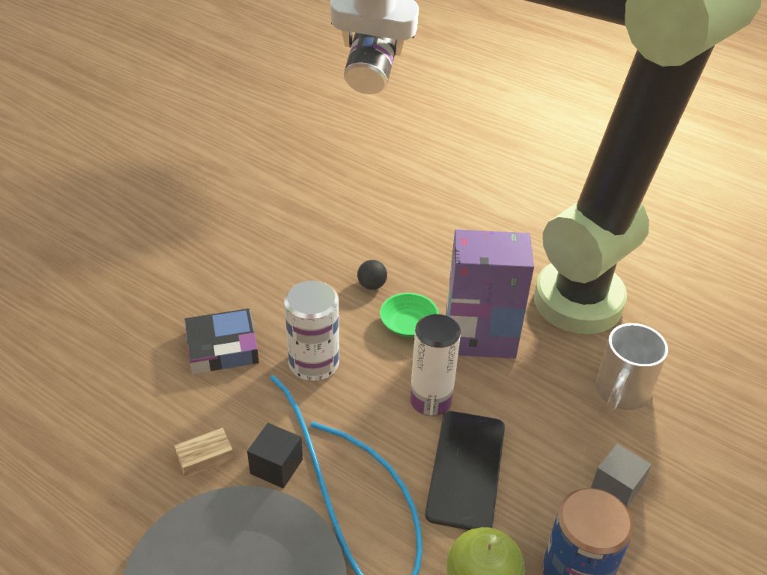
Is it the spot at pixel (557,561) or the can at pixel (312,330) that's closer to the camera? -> The spot at pixel (557,561)
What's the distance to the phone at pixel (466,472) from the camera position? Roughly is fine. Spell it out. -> One hundred two centimetres
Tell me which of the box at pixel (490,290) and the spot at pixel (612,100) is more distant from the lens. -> The spot at pixel (612,100)
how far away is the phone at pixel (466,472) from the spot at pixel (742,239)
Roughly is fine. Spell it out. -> Sixty-four centimetres
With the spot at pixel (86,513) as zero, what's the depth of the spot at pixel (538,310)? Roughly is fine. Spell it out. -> Twenty-five centimetres
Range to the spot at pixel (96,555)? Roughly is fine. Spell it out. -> Ninety-four centimetres
